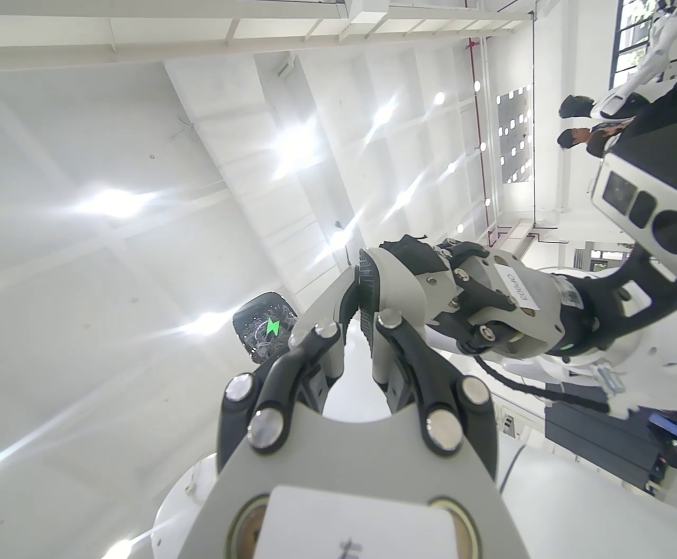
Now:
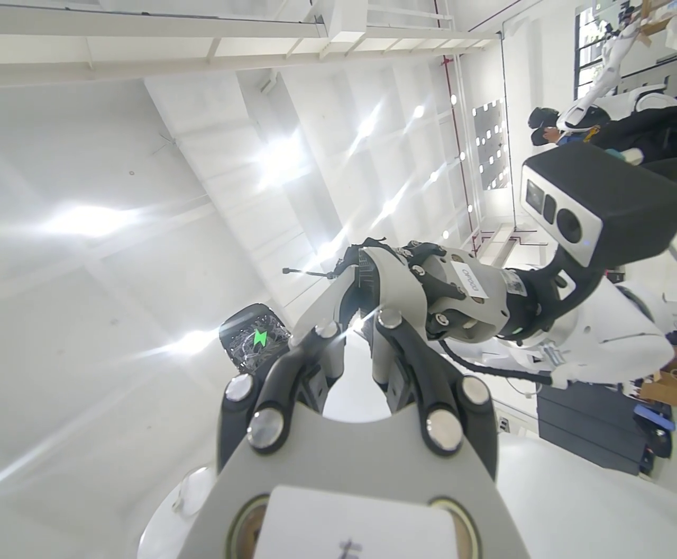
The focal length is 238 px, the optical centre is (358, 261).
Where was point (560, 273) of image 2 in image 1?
[627, 284]
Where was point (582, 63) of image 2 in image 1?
[621, 47]
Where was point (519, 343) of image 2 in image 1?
[566, 359]
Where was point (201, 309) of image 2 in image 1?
[216, 293]
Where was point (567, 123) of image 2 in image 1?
[602, 112]
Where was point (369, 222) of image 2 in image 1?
[382, 213]
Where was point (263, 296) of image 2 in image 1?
[275, 283]
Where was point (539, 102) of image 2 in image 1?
[571, 90]
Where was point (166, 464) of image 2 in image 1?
[181, 436]
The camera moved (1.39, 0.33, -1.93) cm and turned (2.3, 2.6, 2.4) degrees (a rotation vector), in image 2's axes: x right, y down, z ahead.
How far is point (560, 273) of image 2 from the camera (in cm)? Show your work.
In image 1: (627, 284)
Lens distortion: small
Without the rotation = (627, 284) rotated by (-2.3, -2.6, -2.4) degrees = (605, 282)
Disparity in x = 605 - 560 = 45 px
Pixels from centre = 605 - 358 = 247 px
Depth = (focal length · move right - pixels from centre · move ahead) / disparity = (238 · 1.39 - 247 · (-1.93)) / 45 = (330.82 - (-476.71)) / 45 = 807.53 / 45 = 17.9 cm
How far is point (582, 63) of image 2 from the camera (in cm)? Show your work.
In image 1: (621, 47)
Lens distortion: small
Without the rotation = (621, 47) rotated by (-2.3, -2.6, -2.4) degrees = (582, 63)
Disparity in x = 582 - 582 = 0 px, too small to triangulate
Depth ≈ 485.0 cm
